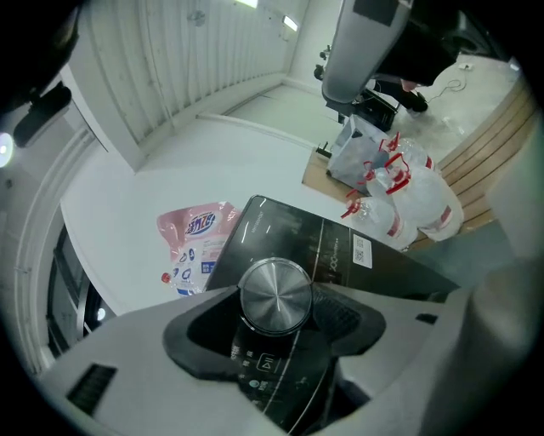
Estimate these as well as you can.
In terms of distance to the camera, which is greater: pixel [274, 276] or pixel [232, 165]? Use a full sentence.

When pixel [274, 276] and pixel [232, 165] are compared by camera distance, the farther is pixel [232, 165].

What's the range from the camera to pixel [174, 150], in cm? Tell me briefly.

Judging by eye, pixel [174, 150] is 108.4 cm from the camera.

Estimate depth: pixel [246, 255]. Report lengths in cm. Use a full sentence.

The estimated depth of pixel [246, 255] from the camera is 12.1 cm.

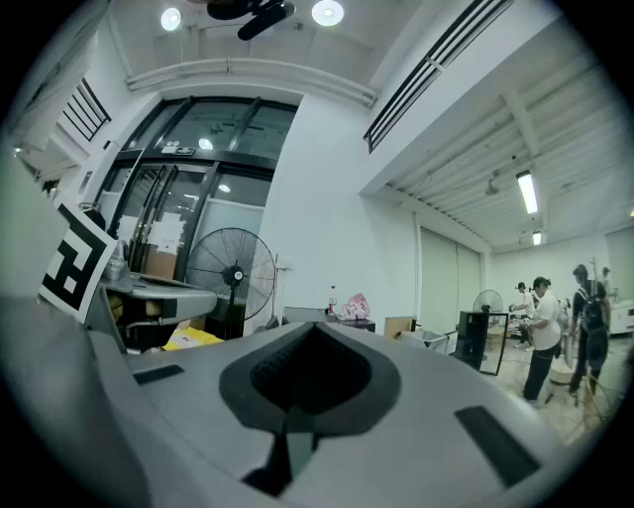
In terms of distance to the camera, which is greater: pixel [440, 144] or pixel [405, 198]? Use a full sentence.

When pixel [440, 144] and pixel [405, 198] are compared by camera distance, the farther is pixel [405, 198].

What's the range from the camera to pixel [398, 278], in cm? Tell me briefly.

Judging by eye, pixel [398, 278] is 196.2 cm from the camera.

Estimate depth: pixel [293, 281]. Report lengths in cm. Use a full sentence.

The estimated depth of pixel [293, 281] from the camera is 155.8 cm.

